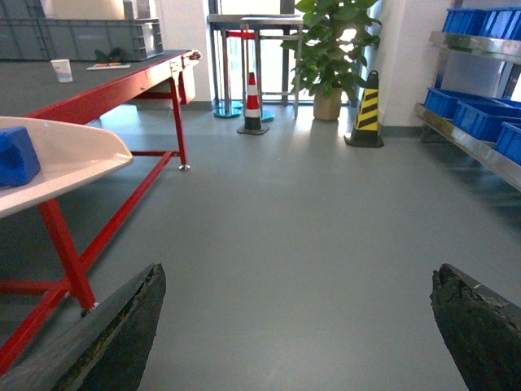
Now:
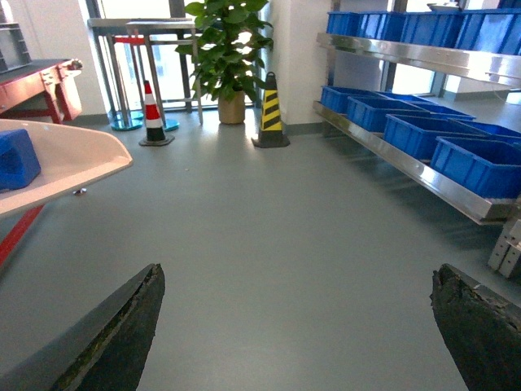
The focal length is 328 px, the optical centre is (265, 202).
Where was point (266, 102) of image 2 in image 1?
[365, 101]
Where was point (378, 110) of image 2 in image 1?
[493, 117]
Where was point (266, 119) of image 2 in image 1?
[362, 118]
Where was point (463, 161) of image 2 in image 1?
out of view
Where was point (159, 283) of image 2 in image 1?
on the gripper
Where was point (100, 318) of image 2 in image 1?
on the gripper
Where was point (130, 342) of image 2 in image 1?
on the gripper
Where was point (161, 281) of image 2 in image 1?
on the gripper
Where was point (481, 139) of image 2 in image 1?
out of view
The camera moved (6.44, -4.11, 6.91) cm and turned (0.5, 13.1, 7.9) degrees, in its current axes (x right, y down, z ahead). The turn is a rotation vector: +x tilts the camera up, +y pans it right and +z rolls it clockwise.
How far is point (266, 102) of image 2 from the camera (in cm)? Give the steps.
Same point in image 1: (365, 101)
Lens distortion: small
With the camera's turn undone = (365, 101) rotated by (-0.5, -13.1, -7.9) degrees = (273, 101)
Shift in x = 273 - 266 = 7 px, too small to triangulate
Depth by eye: about 274.9 cm
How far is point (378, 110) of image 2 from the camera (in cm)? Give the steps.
Same point in image 1: (493, 117)
Lens distortion: small
With the camera's turn undone = (493, 117) rotated by (-0.5, -13.1, -7.9) degrees = (384, 107)
Shift in x = 384 - 378 = 6 px, too small to triangulate
Depth by eye: about 207.1 cm
